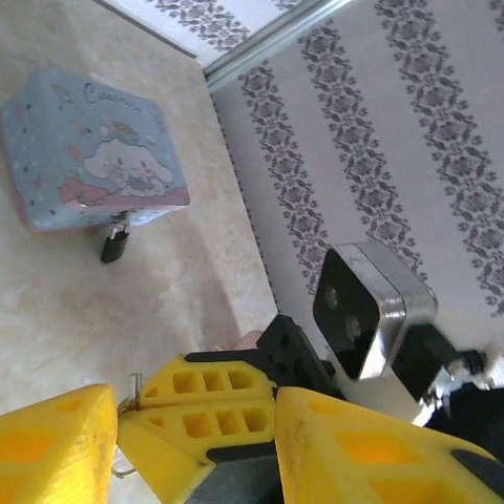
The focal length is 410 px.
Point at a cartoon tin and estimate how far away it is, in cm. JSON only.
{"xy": [96, 147], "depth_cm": 37.2}
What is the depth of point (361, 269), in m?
0.151
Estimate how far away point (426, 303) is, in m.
0.138
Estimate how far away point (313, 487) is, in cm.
6.5
